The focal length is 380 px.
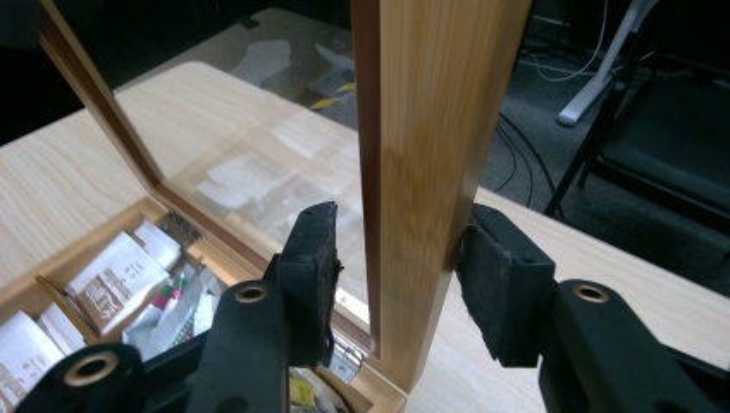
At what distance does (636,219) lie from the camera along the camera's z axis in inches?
45.69

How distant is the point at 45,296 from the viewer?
235 mm

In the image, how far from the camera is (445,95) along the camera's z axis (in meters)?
0.061

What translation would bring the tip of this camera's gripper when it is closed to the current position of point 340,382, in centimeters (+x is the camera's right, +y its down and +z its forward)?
(-2.1, 8.4, 7.9)

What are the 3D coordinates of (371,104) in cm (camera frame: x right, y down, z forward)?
(0.1, -1.9, 7.1)

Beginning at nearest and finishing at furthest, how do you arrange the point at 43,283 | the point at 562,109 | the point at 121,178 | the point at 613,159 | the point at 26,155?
the point at 43,283, the point at 121,178, the point at 26,155, the point at 613,159, the point at 562,109

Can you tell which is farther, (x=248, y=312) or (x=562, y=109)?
(x=562, y=109)

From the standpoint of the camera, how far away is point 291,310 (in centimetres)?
7.3

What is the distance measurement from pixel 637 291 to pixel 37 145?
0.633 m

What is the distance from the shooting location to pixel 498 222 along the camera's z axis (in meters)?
0.088

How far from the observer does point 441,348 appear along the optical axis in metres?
0.272

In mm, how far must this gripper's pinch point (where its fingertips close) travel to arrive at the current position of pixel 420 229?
29

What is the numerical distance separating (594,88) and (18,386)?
75.69 inches

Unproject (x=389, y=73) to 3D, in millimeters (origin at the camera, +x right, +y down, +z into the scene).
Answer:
(4, -23, 64)

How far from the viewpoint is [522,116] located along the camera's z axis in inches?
59.72

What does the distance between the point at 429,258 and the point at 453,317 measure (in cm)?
21.9

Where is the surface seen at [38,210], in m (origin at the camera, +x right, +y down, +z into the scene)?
(-0.320, 0.005, 0.365)

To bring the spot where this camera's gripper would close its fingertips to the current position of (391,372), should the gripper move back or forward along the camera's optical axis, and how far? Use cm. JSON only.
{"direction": "forward", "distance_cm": 6.6}

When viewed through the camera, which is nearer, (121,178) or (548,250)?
(548,250)

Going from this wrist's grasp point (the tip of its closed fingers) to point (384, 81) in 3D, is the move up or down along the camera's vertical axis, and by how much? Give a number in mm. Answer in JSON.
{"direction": "up", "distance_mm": 28}

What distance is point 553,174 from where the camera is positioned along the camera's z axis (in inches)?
51.05

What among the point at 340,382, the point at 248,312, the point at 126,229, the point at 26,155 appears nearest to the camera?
the point at 248,312

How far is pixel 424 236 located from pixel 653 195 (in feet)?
2.757

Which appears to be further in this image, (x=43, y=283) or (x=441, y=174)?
(x=43, y=283)

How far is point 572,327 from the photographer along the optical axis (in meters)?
0.061

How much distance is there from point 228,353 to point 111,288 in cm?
22.8

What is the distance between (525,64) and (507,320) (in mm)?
2004
